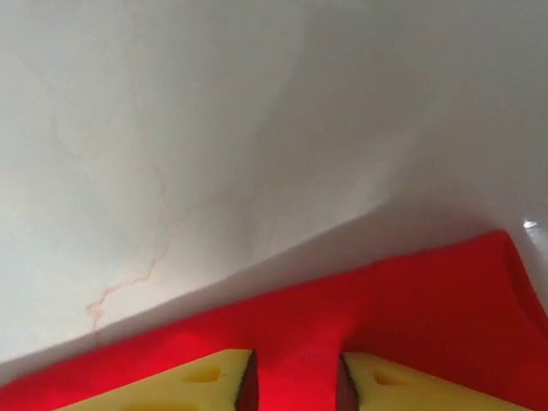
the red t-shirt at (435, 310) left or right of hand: right
